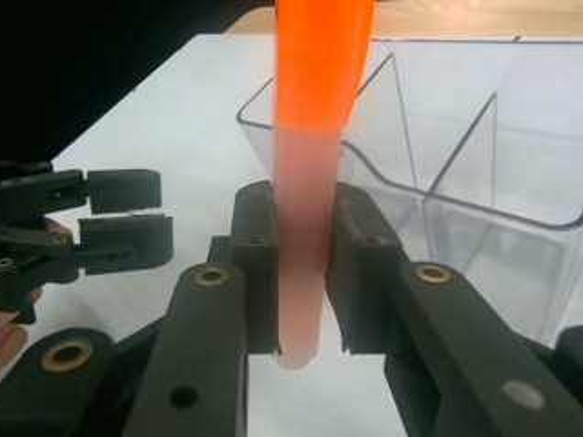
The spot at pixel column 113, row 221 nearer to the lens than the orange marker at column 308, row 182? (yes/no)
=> no
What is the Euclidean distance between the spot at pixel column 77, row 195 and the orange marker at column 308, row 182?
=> 17.9cm
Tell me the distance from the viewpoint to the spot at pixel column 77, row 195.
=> 21.5cm
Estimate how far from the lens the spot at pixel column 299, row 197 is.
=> 8.7cm
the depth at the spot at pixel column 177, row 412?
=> 4.4cm
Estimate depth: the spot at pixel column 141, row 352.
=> 6.3cm
